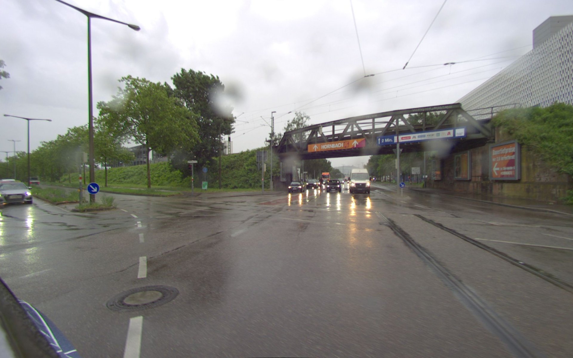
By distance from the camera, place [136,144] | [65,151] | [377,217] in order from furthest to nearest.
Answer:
1. [65,151]
2. [136,144]
3. [377,217]

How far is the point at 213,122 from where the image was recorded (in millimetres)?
42548

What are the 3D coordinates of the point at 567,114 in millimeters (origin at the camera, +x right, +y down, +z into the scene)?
(19560, -4244, 20391)

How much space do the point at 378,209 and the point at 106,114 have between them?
29922 mm

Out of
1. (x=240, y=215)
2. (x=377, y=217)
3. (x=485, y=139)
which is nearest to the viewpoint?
(x=377, y=217)

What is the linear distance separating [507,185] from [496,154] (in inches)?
104

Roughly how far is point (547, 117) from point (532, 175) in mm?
4656

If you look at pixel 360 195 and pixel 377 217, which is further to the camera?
pixel 360 195

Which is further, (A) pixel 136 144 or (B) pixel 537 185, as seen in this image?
(A) pixel 136 144

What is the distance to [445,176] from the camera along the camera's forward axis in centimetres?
3643

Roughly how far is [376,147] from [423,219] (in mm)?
24541

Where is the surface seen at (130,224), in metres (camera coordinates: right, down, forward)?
(-5.56, 1.65, 10.96)

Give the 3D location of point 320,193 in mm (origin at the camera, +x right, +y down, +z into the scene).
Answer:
(5976, 2365, 46323)

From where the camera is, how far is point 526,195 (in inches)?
800

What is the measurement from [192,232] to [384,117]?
24.1 meters

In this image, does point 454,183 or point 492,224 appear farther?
point 454,183

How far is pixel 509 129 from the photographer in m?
22.1

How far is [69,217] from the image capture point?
13.1 metres

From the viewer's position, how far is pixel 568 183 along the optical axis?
54.3 feet

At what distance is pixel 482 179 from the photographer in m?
26.9

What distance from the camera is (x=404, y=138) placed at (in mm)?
31652

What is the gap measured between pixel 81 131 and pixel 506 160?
6555 cm

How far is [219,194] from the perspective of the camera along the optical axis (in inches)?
1324
